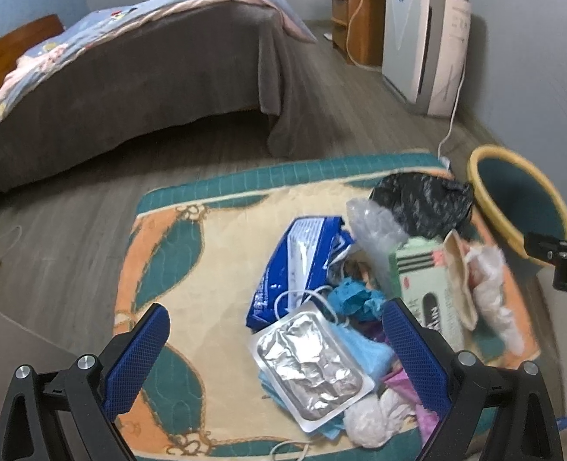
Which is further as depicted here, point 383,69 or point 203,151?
point 383,69

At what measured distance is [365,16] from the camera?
1087 millimetres

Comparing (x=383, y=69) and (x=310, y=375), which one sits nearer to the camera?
(x=310, y=375)

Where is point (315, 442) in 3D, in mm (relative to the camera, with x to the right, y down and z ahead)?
(30, 192, 184)

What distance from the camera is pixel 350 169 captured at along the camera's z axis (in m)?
0.383

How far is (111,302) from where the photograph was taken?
1.746 ft

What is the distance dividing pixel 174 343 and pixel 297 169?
28.8 cm

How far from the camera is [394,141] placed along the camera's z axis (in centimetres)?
83.2

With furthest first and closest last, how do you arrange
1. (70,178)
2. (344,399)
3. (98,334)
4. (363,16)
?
(363,16) > (70,178) > (98,334) > (344,399)

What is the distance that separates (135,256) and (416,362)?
1.144 feet

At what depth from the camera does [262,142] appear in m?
0.856

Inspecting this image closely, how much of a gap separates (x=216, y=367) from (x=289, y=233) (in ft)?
0.529

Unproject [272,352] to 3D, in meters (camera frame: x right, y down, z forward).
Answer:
(-0.008, 0.099, 0.200)

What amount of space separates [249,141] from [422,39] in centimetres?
77.6

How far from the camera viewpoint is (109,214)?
71.3 cm

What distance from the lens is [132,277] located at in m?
0.303

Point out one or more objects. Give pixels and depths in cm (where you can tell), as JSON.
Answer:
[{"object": "cable", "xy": [449, 133]}, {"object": "green-and-white box", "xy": [428, 290], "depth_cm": 21.5}, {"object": "blue packet", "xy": [303, 260], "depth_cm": 25.7}, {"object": "bed", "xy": [126, 66], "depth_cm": 57.7}, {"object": "black plastic bag", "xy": [424, 200], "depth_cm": 30.1}, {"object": "patterned cushion", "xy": [191, 247], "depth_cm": 33.0}]

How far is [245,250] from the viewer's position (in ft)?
1.063
